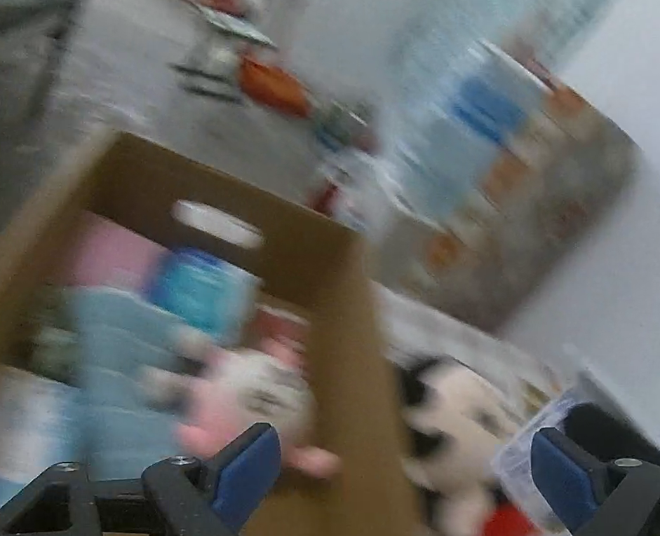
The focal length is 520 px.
**between the colourful board at column 517, row 187 and the open cardboard box at column 335, row 299 which is further from camera**
colourful board

**i need the depth for the spot at column 450, row 380
Report lengths in inches.**
16.2

**Give me the direct distance from the open cardboard box at column 335, row 299 to the spot at column 139, row 27. Report lengths in inches.**
93.3

